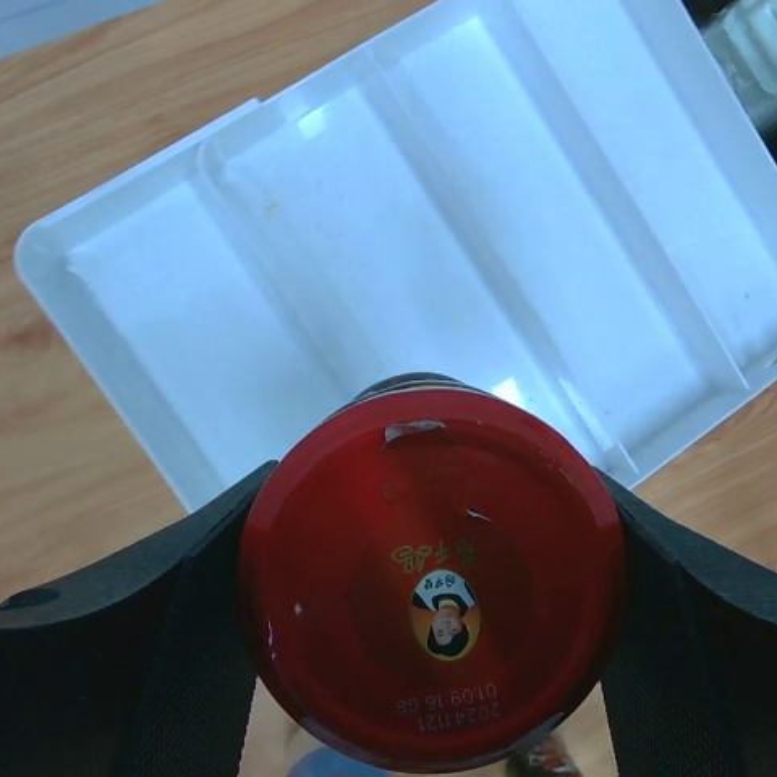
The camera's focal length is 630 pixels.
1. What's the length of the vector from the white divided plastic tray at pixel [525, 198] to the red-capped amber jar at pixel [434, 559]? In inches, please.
Looks like 11.8 inches.
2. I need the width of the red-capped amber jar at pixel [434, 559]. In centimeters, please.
Best guess: 6.2 centimeters.
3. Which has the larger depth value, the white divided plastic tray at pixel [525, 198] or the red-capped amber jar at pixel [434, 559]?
The white divided plastic tray, it's more distant.
